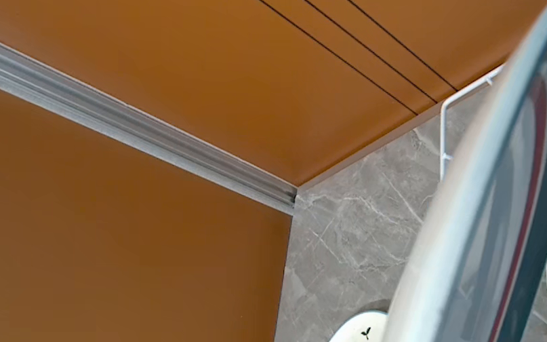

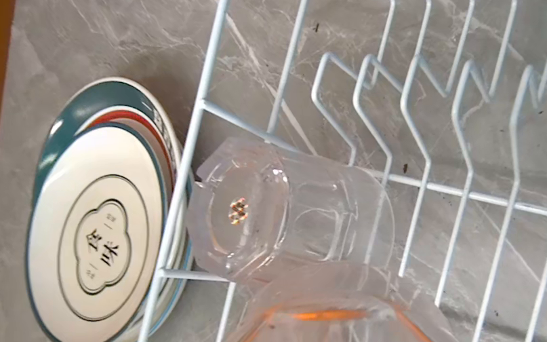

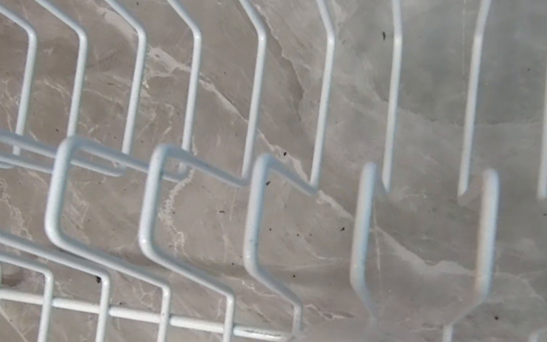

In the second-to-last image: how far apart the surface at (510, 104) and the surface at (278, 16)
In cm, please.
19.9 cm
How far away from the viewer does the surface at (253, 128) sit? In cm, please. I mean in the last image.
20.3 cm
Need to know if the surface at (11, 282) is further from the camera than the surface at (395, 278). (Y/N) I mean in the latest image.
Y
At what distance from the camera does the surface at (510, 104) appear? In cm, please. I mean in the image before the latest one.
26.4 cm
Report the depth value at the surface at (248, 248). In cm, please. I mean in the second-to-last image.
21.5 cm
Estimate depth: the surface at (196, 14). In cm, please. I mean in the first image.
61.8 cm
